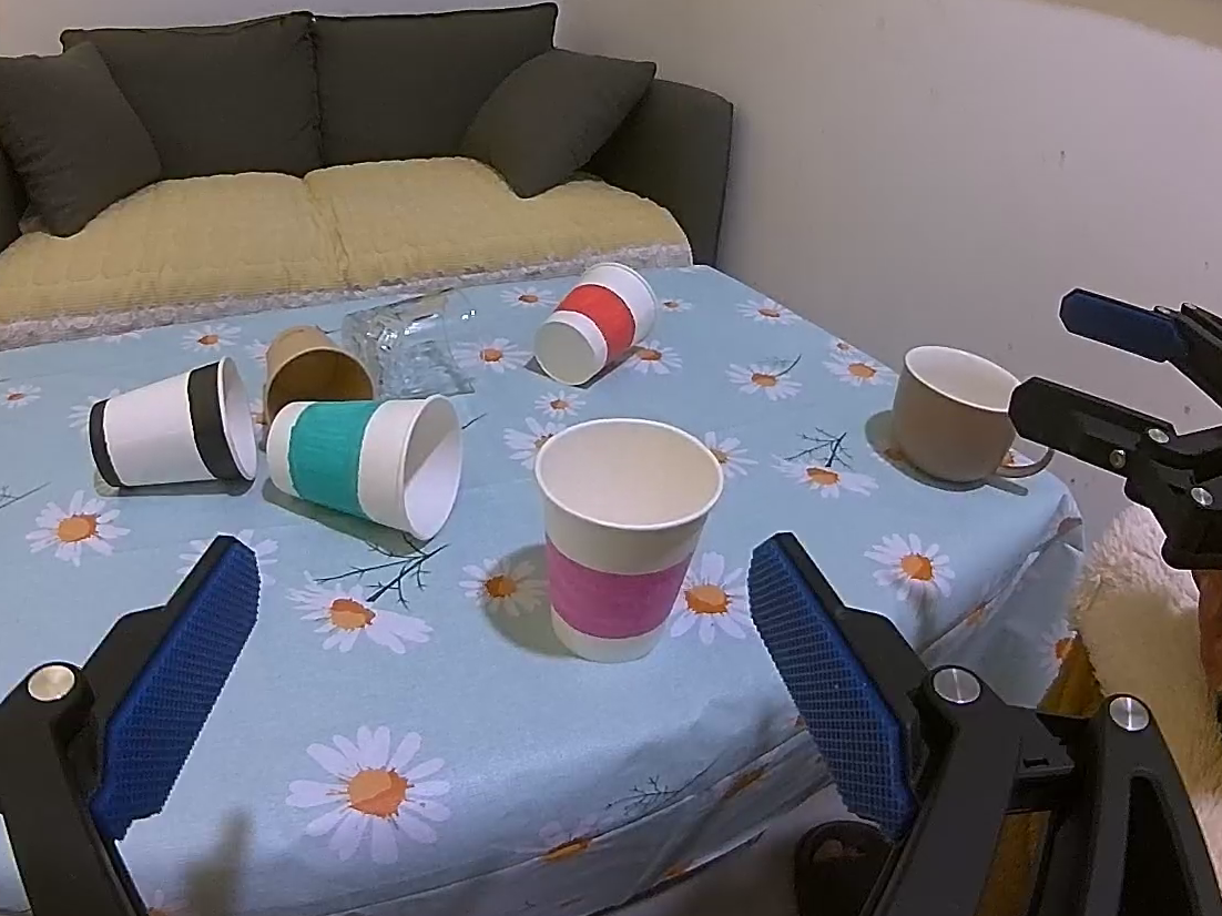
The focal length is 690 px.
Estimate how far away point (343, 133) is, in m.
1.368
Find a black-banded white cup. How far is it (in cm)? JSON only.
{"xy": [173, 424], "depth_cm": 34.9}
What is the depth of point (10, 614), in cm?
26.5
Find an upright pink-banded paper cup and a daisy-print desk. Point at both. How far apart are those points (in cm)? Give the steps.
Upright pink-banded paper cup: at (623, 542), depth ≈ 24.0 cm
Daisy-print desk: at (394, 793), depth ≈ 21.9 cm
Difference across the image ≈ 12.9 cm
Depth difference = 24.0 − 21.9 = 2.1 cm
Distance = √(difference across the image² + depth difference²) = √(12.9² + 2.1²) = 13.1 cm
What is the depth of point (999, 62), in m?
0.612
